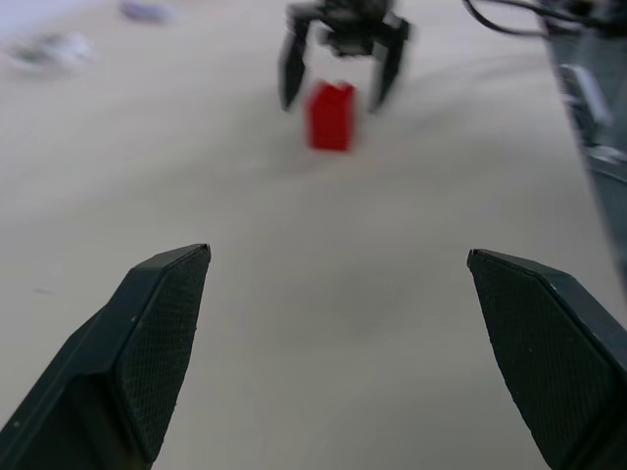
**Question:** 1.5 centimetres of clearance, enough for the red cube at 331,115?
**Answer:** nope

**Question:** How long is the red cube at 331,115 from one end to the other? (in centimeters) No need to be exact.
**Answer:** 5 centimetres

